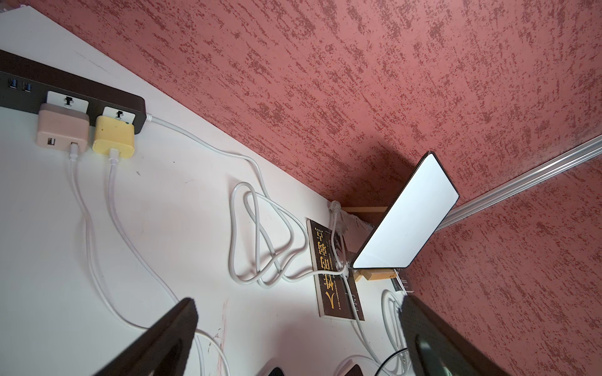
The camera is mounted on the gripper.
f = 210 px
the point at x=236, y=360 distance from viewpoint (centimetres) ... 27.4
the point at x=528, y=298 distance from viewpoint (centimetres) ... 60.5
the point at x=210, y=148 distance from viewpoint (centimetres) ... 43.8
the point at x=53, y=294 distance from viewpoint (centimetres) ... 19.6
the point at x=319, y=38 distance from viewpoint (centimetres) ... 38.3
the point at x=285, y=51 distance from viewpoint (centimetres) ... 39.5
